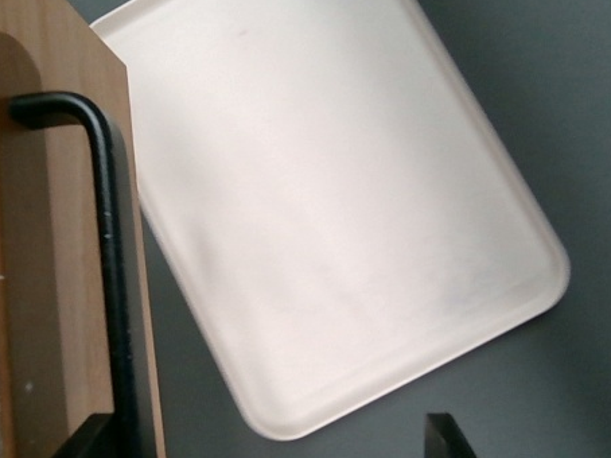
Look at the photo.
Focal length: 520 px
How far is the surface at column 529, row 422 from where the picture was taken in cm? Digits only.

37.8

The surface at column 242, row 101 and the handle @ column 112, row 325: which of them is farther from the lens?

surface at column 242, row 101

What depth would a depth sensor at the camera report for the surface at column 174, row 368 in cm? Digits only.

40.5

Estimate the true distance between the handle @ column 112, row 325 and the surface at column 178, row 105. (Unit: cm) Digits only.

31.9

Report the depth value at the surface at column 225, row 30. (Unit: cm) Digits only.

43.5

Camera distance of the surface at column 178, row 105 in cm? Digits only.

43.0

Where along the depth axis is the surface at column 121, row 209, counting from the camera in cm? Digits only.

15.1

